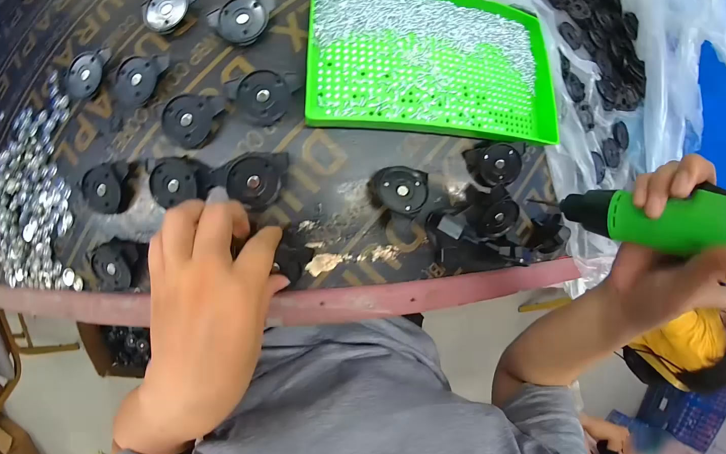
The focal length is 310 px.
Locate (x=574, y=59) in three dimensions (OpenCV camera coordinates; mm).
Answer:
(289, -224, 302)

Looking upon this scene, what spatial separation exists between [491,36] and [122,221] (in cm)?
39.7

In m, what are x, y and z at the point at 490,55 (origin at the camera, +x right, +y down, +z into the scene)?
(0.132, -0.174, 0.264)

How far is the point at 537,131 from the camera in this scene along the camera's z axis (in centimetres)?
28.2

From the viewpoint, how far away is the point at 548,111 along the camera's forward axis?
264 mm

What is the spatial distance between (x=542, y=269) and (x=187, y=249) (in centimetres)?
34.0

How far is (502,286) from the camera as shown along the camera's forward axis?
0.982ft

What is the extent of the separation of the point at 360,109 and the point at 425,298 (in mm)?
175

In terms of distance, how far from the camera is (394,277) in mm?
275

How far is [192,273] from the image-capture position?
0.486 feet

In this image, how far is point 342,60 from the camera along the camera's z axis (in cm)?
23.4

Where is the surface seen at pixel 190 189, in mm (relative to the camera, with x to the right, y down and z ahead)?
(-131, -28, 209)

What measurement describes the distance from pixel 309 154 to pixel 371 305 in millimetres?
137

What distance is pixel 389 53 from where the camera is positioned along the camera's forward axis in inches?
9.48

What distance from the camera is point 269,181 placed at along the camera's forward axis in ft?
0.744

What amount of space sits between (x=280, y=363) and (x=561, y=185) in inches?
14.38

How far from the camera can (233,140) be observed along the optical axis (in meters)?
0.233

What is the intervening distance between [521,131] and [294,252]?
0.824 feet
